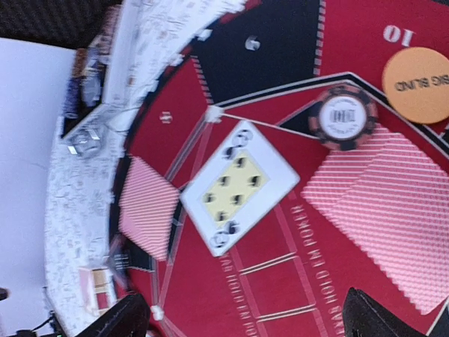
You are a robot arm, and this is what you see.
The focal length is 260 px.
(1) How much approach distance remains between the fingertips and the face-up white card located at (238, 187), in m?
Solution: 0.102 m from the fingertips.
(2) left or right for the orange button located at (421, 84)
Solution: I'd say right.
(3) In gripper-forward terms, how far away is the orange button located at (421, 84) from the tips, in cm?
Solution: Approximately 6.3 cm.
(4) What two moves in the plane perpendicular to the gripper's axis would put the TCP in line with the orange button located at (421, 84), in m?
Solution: It's 0.102 m to the right and 0.087 m up in the gripper's frame.
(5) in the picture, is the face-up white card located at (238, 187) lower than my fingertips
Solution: No.
